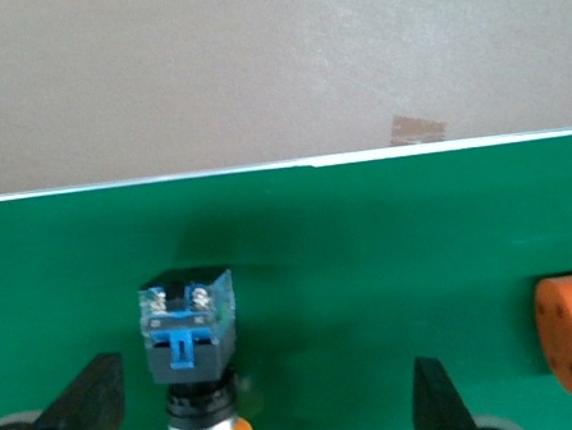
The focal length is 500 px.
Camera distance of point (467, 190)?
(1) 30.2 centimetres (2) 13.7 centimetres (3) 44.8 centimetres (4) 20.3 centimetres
(4) 20.3 centimetres
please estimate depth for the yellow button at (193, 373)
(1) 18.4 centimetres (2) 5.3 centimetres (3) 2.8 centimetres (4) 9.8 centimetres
(1) 18.4 centimetres
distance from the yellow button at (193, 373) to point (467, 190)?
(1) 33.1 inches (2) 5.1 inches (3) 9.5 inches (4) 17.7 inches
(2) 5.1 inches
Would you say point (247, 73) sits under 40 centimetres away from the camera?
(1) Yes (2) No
(1) Yes
